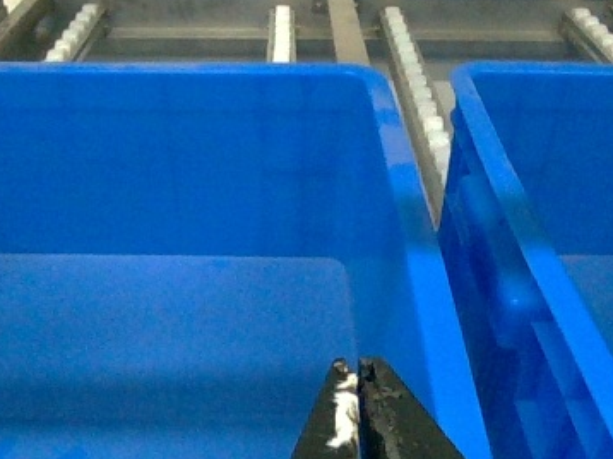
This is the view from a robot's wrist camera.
Input: What's the distance from my viewpoint to the point at x=14, y=250?
A) 20 in
B) 32 in
Output: A
Input: Which has more distance from the camera: the point at x=360, y=300 or the point at x=411, y=381?
A) the point at x=411, y=381
B) the point at x=360, y=300
Output: B
Input: From the camera's point of view, which is nearer: the point at x=470, y=153 or the point at x=84, y=172?
A) the point at x=470, y=153
B) the point at x=84, y=172
Output: A
Input: From this vantage point, how far off is the point at x=194, y=105?
A) 32 in
B) 18 in
Output: B
Input: How far off is the point at x=149, y=221 from whoever took this picture?
A) 20 in
B) 12 in
Output: A
Input: Measure the straight-line distance from the point at x=411, y=381 to the point at x=360, y=300.
A) 11 in
B) 7 in
C) 18 in
Output: B
